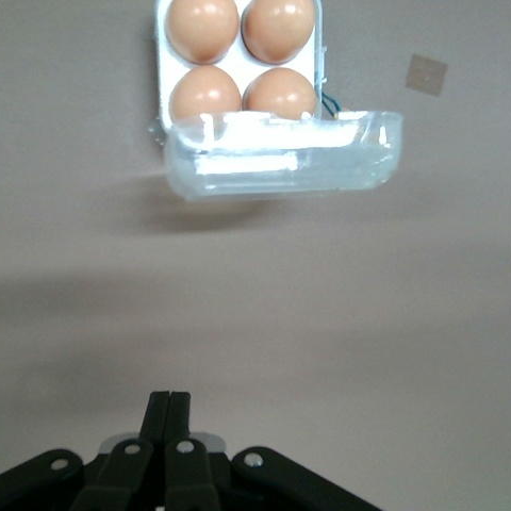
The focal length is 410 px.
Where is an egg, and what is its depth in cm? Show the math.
Location: (276, 26)
Endpoints: (242, 32), (312, 32)
Size in pixels = 312 − 242 = 70 px
True size ≈ 4.1 cm
Depth = focal length × true size / size in pixels = 410 × 4.1 / 70 = 24.0 cm
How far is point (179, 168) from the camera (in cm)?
16.9
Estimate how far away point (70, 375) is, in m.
0.303
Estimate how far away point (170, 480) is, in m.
0.097
